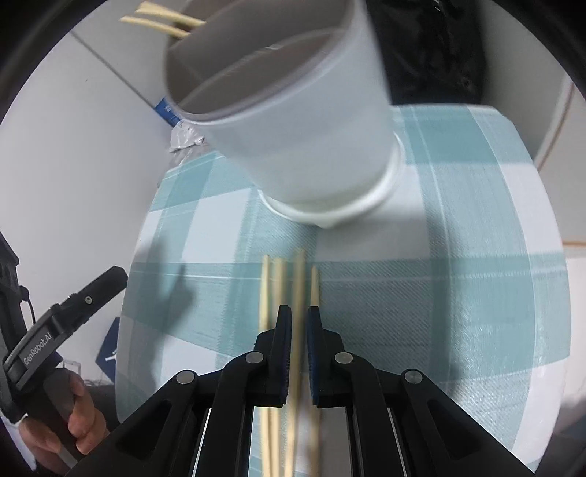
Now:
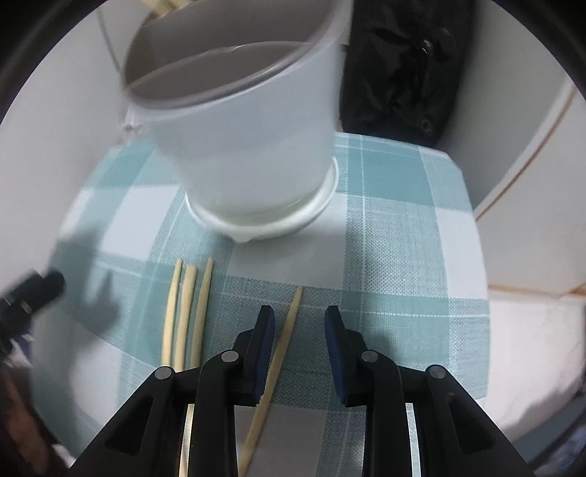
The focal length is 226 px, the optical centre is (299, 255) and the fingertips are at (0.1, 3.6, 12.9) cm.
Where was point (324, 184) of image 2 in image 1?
[392, 158]
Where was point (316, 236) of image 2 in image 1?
[397, 209]
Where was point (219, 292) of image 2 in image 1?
[311, 280]
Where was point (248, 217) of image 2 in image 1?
[327, 202]
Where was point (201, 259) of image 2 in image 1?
[289, 251]
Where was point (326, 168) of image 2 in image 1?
[390, 143]
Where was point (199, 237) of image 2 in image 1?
[282, 231]
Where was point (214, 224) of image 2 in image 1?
[295, 215]
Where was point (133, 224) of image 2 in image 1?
[212, 232]
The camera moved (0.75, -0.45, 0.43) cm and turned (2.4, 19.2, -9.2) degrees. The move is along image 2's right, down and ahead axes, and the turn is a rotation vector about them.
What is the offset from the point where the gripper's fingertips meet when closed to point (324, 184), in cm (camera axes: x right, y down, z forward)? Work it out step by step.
Same point in image 1: (392, 158)
Lens distortion: too large to triangulate
Depth ≈ 15.0 cm
Right of the camera ≈ 1.7 cm
Down from the camera ≈ -4.9 cm
Offset = (right, down, depth) - fingertips = (1.7, -4.9, 15.0) - (0.1, 3.6, 12.9) = (1.6, -8.5, 2.1) cm
Would closing now pinch that exact spot? no
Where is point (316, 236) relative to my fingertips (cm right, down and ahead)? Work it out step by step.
Same point in image 1: (397, 209)
Lens distortion: small
Corrected for the turn = (397, 209) rotated by (-2.4, -19.2, 9.2) degrees = (320, 231)
Shift in y = 231 - 236 = -5 px, too small to triangulate
Depth ≈ 15.2 cm
Right of the camera = (x - centre x) × depth / focal length = (316 - 299) × 15.2 / 226 = 1.1 cm
Down from the camera = (y - centre y) × depth / focal length = (236 - 255) × 15.2 / 226 = -1.3 cm
Offset = (right, down, depth) - fingertips = (1.1, -1.3, 15.2) - (0.1, 3.6, 12.9) = (1.0, -4.9, 2.3) cm
Would closing now pinch that exact spot? no
